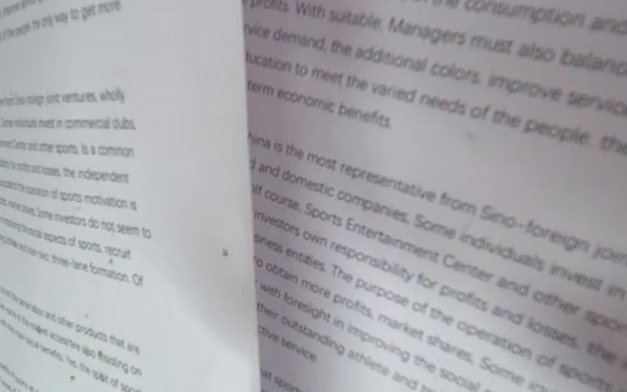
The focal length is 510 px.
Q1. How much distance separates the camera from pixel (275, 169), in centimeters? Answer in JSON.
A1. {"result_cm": 14}

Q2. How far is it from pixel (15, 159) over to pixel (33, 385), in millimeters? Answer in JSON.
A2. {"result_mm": 88}

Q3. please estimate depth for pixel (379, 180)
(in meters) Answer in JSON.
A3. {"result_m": 0.13}

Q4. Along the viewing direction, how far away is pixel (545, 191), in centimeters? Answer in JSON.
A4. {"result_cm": 11}

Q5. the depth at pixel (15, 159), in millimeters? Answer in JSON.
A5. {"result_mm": 168}

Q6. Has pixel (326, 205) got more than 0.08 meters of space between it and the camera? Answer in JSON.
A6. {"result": true}

